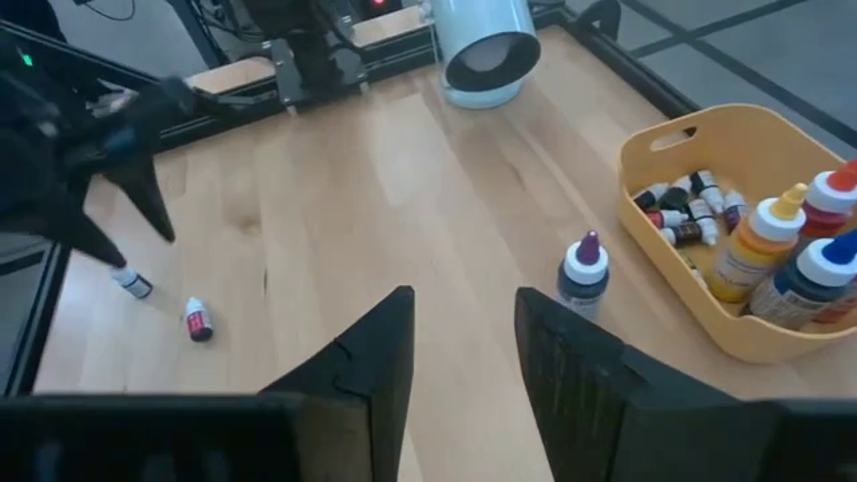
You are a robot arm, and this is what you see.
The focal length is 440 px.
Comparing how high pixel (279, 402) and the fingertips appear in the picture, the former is lower.
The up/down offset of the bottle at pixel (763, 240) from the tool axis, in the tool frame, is 4.9 cm down.
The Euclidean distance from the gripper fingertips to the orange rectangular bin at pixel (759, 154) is 40.9 cm.
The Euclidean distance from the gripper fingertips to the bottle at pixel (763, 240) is 28.7 cm.
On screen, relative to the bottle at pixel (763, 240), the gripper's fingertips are lower.
